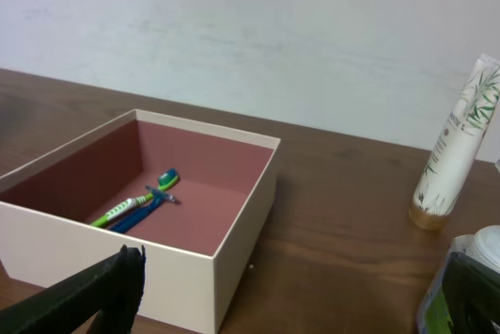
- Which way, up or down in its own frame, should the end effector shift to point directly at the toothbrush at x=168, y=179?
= down
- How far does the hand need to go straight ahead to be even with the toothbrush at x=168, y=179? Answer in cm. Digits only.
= 27.2
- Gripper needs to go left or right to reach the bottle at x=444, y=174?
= right
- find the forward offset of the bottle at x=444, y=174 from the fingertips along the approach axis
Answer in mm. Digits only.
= 233
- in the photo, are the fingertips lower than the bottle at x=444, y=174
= yes
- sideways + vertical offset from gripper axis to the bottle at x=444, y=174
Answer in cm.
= 16.8 right, then 8.1 down
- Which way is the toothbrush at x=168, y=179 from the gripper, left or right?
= left
